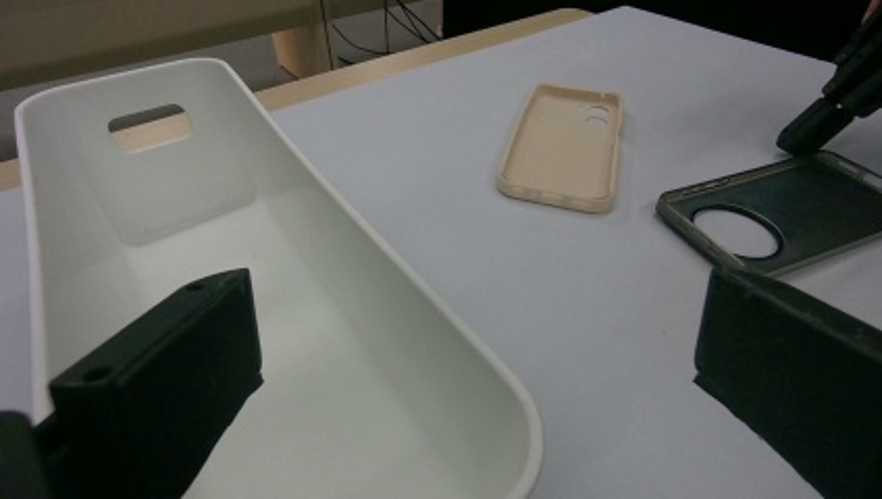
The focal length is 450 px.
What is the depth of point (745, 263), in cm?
26.8
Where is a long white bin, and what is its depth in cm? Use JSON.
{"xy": [390, 412], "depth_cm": 20.1}
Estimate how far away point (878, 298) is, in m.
0.251
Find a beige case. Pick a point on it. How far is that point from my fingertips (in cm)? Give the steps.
Where the fingertips would meet: pixel (479, 279), depth ≈ 11.4 cm
Beige case: pixel (558, 169), depth ≈ 34.0 cm
Forward = object depth - fingertip depth = 34.0 - 11.4 = 22.6 cm
Right of the fingertips ≈ 7.9 cm
Down from the fingertips ≈ -6.8 cm
Straight-line distance = sqrt(forward^2 + right^2 + down^2) = sqrt(22.6^2 + 7.9^2 + (-6.8)^2) = 24.9 cm
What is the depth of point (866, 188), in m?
0.323
